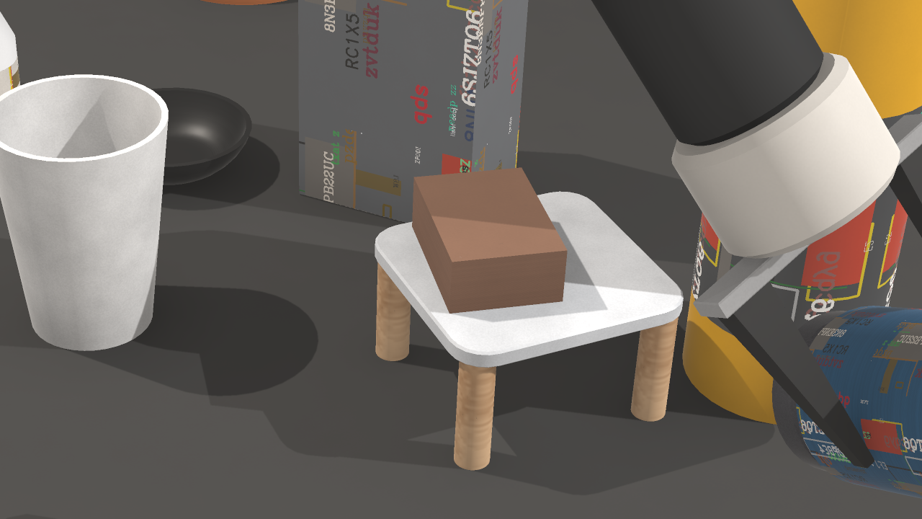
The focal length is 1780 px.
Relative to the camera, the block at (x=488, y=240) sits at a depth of 29.5 inches.
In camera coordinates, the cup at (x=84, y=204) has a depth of 30.2 inches.
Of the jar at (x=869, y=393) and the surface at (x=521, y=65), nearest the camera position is the jar at (x=869, y=393).
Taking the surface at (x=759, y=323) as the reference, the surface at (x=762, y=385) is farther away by 8.9 inches.
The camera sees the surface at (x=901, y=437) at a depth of 22.3 inches.
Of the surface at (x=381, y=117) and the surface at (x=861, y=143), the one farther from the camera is the surface at (x=381, y=117).
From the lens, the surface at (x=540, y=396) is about 31.7 inches away.
